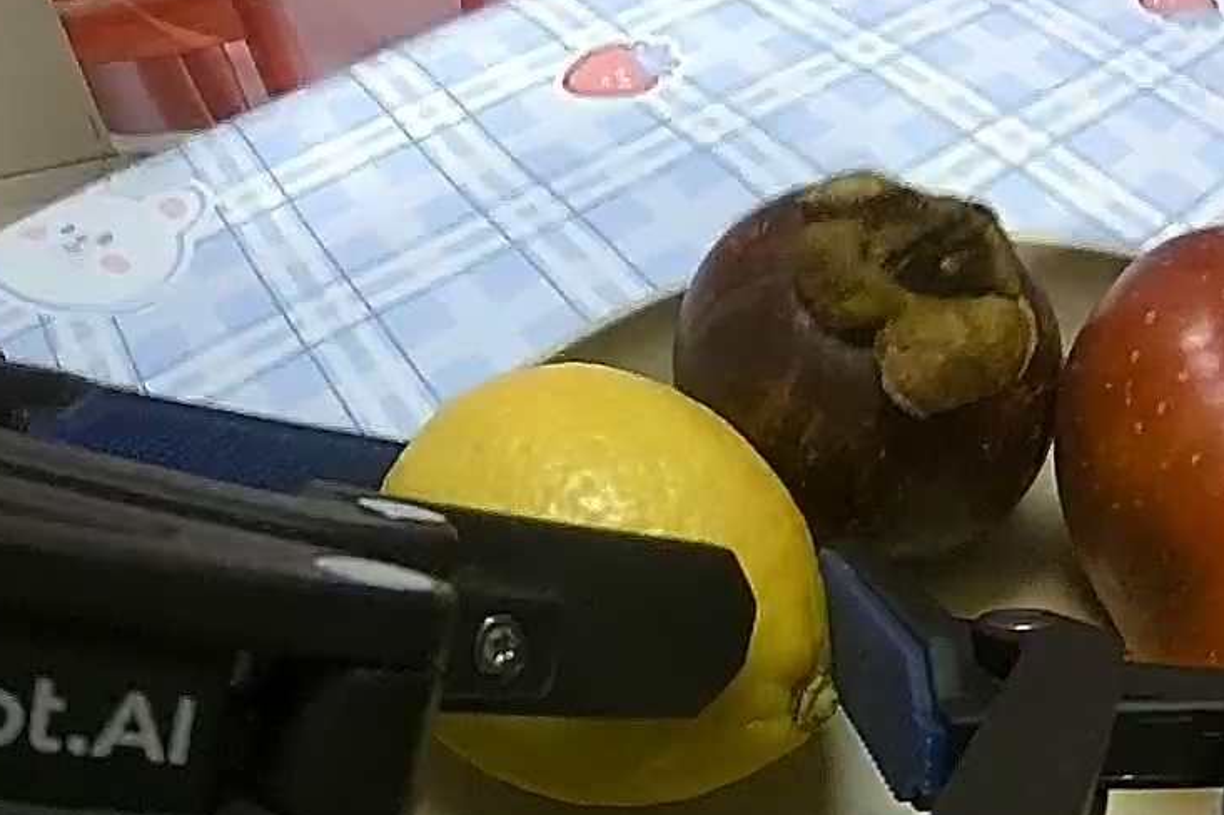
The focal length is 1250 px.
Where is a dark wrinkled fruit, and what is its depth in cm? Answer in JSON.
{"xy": [864, 324], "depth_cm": 16.1}
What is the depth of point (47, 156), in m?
1.265
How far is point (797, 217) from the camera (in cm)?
17.4
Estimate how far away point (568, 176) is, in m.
0.288
